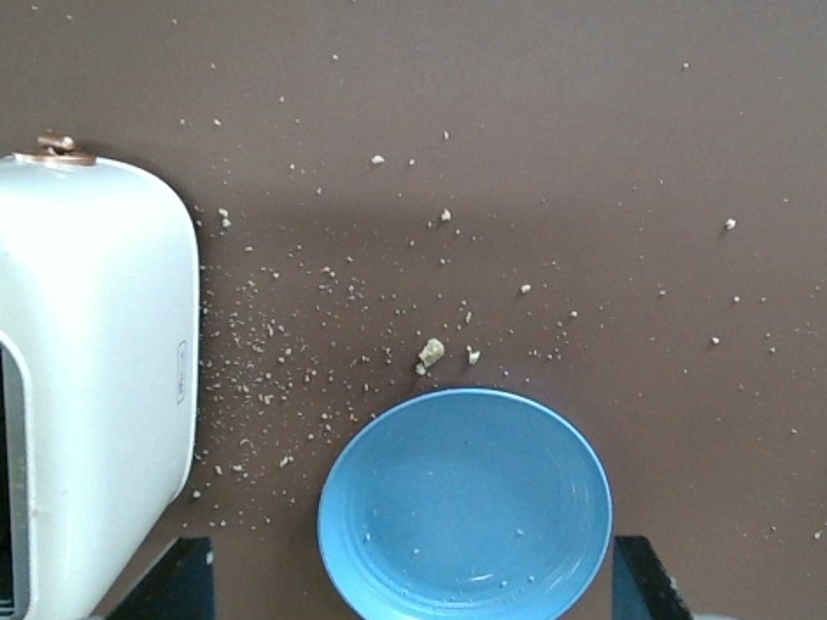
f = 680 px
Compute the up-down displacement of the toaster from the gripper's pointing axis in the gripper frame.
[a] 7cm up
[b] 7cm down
[a]
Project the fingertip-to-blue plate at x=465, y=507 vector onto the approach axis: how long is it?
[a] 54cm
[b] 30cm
[b]
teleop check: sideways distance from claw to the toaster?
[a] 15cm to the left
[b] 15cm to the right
[a]
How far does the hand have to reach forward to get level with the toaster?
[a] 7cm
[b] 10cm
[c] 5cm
[b]
